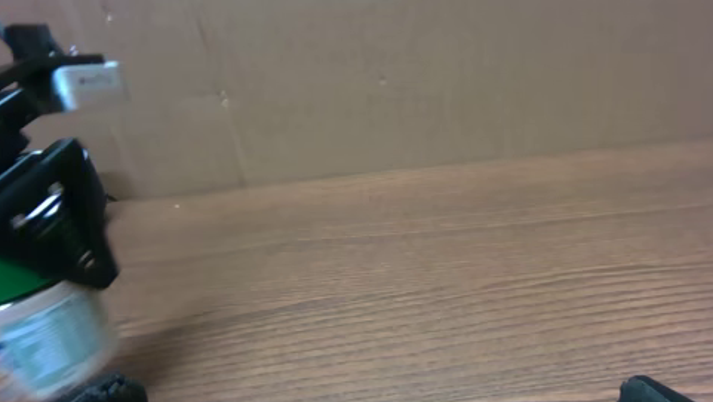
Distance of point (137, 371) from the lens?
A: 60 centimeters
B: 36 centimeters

B

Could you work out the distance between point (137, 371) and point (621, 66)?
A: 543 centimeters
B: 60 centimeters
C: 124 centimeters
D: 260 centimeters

B

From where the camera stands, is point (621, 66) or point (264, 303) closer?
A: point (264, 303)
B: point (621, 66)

A

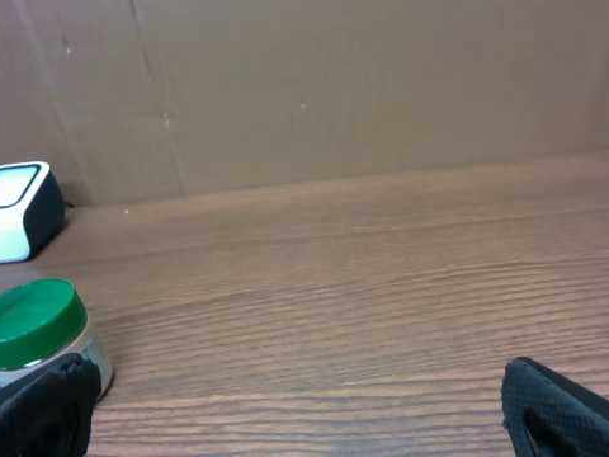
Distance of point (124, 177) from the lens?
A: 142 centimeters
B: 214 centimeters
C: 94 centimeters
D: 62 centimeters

D

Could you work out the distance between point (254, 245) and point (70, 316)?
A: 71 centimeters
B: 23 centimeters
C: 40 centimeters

B

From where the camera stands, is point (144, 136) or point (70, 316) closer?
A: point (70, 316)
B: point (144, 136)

A

